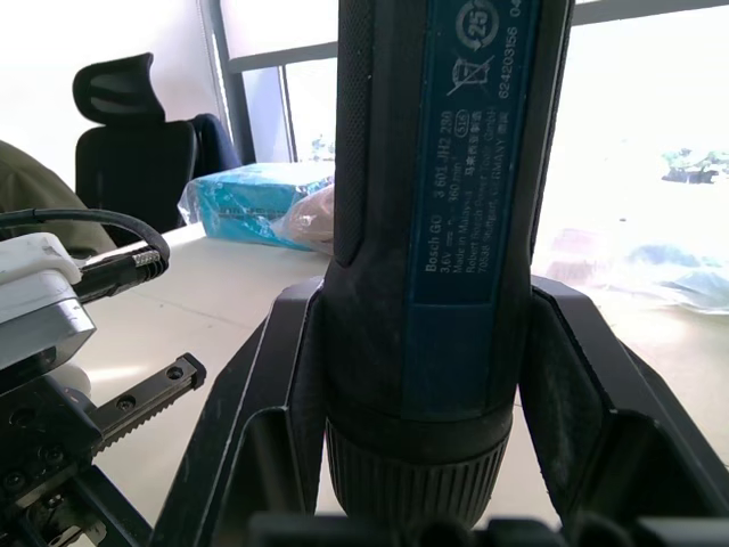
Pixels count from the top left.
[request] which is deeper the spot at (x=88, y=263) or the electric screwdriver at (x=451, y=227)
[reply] spot at (x=88, y=263)
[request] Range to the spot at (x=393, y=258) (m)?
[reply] 0.067
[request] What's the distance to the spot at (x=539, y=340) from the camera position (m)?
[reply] 0.074
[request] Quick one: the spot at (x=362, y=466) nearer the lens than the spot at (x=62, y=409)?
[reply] yes
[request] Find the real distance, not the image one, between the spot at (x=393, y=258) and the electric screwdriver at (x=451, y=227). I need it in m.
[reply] 0.010
